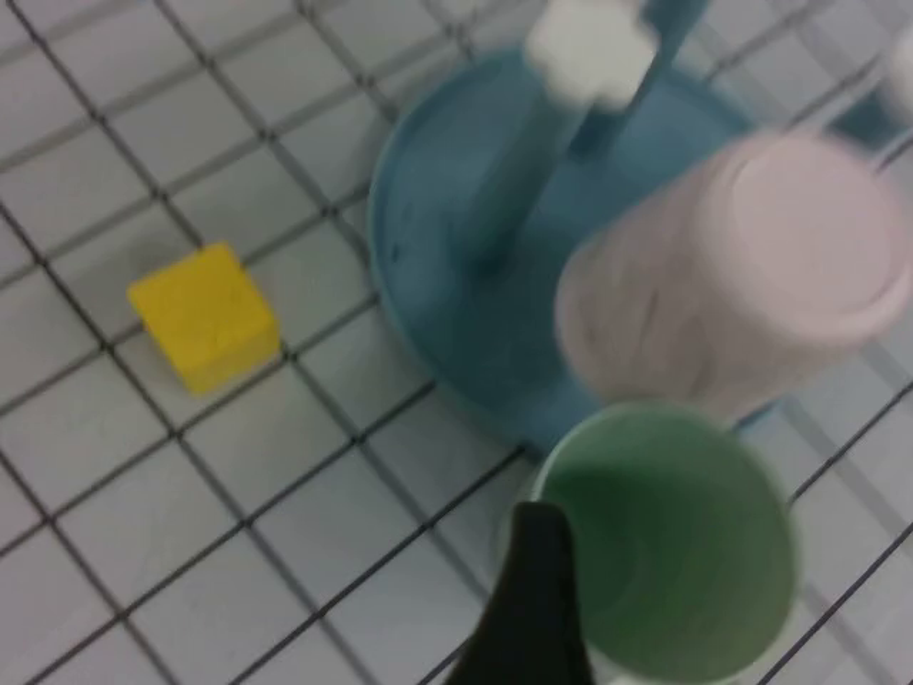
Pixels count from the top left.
what is distance of the stand to the camera
(in centimetres) Leave out the unit. -> 37
What's the depth of the yellow cube in this frame (centimetres)? Leave out the unit. -> 31
Measure the width of the yellow cube from the image. (in centimetres) Leave out the unit. -> 4
